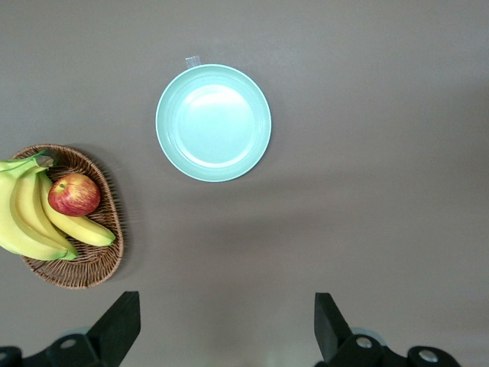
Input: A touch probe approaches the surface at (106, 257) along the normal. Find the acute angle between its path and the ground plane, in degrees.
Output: 63
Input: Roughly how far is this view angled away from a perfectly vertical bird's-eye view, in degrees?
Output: 12
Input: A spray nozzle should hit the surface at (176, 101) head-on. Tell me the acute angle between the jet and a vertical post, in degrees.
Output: 21
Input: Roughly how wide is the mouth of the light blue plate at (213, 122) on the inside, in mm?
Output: 185
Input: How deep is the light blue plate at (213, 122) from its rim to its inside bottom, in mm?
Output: 18
